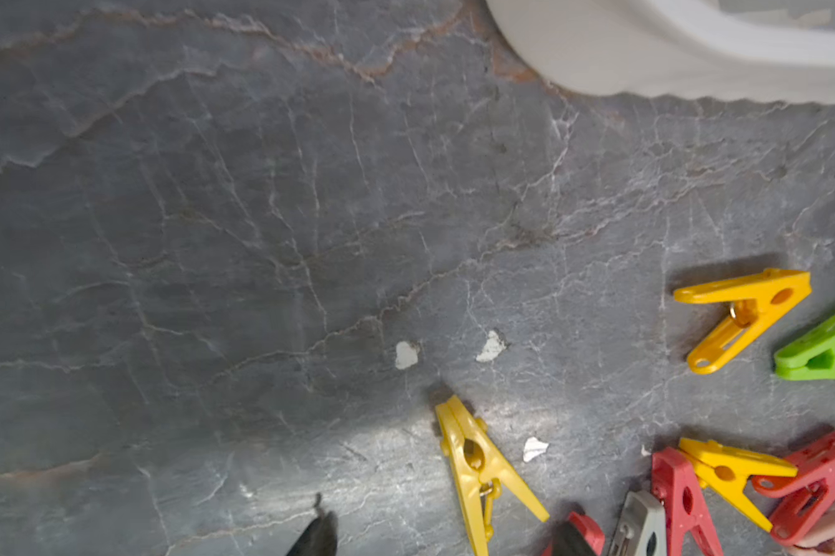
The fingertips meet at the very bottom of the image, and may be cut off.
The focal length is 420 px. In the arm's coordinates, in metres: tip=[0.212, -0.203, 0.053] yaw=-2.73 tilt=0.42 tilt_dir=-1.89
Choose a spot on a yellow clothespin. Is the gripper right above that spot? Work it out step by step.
Yellow clothespin: pixel (478, 475)
Where the gripper would land: (398, 440)
Error right in the image ≈ 0.023 m
Error up in the image ≈ -0.008 m
Image right, in the arm's axes = (cos(yaw), sin(yaw)) = (cos(-2.73), sin(-2.73)) = (-0.916, -0.400)
Image up, in the arm's axes = (-sin(yaw), cos(yaw)) = (0.400, -0.916)
Move = error right × image right + error up × image up = 0.023 × (-0.916, -0.400) + (-0.008) × (0.400, -0.916) = (-0.024, -0.002) m
Target = tip + move = (0.212, -0.203) + (-0.024, -0.002) = (0.188, -0.205) m
Length of the move = √((-0.024)² + (-0.002)²) = 0.024 m
Lined up (within 0.02 m)? 0.024 ≥ 0.02, so no
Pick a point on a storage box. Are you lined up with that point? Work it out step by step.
Storage box: pixel (608, 42)
Where the gripper would land: (398, 440)
Error right in the image ≈ 0.040 m
Error up in the image ≈ 0.105 m
Image right, in the arm's axes = (cos(yaw), sin(yaw)) = (cos(-2.73), sin(-2.73)) = (-0.916, -0.400)
Image up, in the arm's axes = (-sin(yaw), cos(yaw)) = (0.400, -0.916)
Move = error right × image right + error up × image up = 0.040 × (-0.916, -0.400) + 0.105 × (0.400, -0.916) = (0.005, -0.112) m
Target = tip + move = (0.212, -0.203) + (0.005, -0.112) = (0.217, -0.315) m
Length of the move = √(0.005² + (-0.112)²) = 0.112 m
Lined up (within 0.02 m)? 0.112 ≥ 0.02, so no
